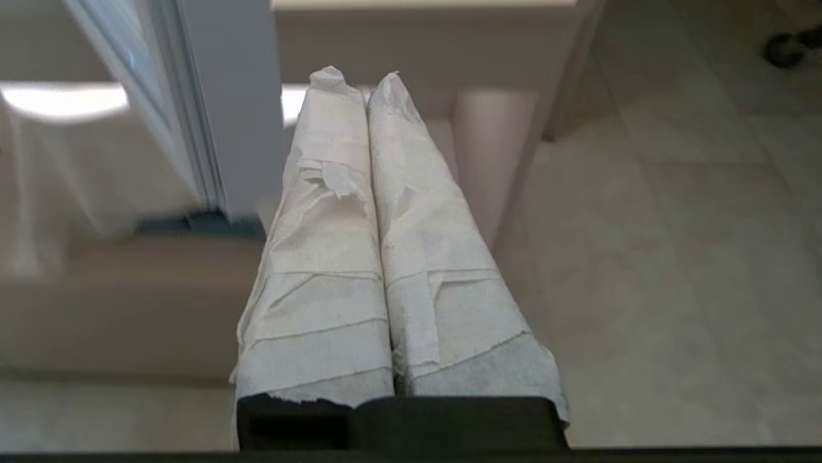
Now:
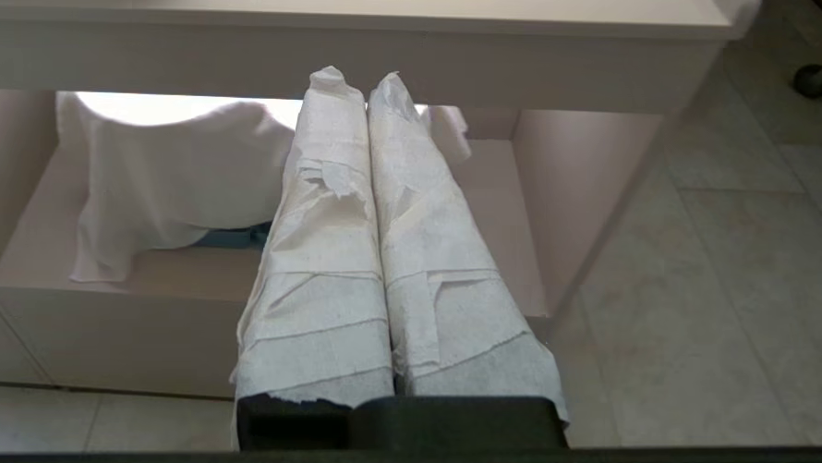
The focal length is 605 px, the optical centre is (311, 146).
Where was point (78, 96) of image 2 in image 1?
[4, 93]
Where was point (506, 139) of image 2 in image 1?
[446, 119]
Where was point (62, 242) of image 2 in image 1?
[3, 234]
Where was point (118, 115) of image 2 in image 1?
[42, 110]
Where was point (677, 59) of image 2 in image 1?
[538, 38]
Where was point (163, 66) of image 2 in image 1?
[42, 61]
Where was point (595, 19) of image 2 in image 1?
[447, 1]
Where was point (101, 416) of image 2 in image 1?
[61, 401]
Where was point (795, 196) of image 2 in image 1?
[759, 167]
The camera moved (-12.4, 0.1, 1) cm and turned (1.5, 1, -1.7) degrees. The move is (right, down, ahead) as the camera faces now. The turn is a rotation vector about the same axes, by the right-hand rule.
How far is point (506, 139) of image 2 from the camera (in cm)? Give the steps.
Match in image 1: (446, 119)
Lens distortion: small
Without the rotation = (446, 119) rotated by (-1.5, -1, 1.7) degrees = (435, 139)
Disparity in x = 435 - 506 = -71 px
Pixels from centre = 435 - 311 = 124 px
Depth = (focal length * move right - pixels from centre * move ahead) / disparity = (605 * (-12.4) - 124 * 1) / (-71) = (-7502 - 124) / (-71) = -7626 / (-71) = 107.4 cm
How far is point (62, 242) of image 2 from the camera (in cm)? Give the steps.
Match in image 1: (3, 234)
Lens distortion: small
Without the rotation = (3, 234) rotated by (-1.5, -1, 1.7) degrees = (-14, 242)
Disparity in x = -14 - 62 = -76 px
Pixels from centre = -14 - 311 = -325 px
Depth = (focal length * move right - pixels from centre * move ahead) / disparity = (605 * (-12.4) - (-325) * 1) / (-76) = (-7502 - (-325)) / (-76) = -7177 / (-76) = 94.4 cm
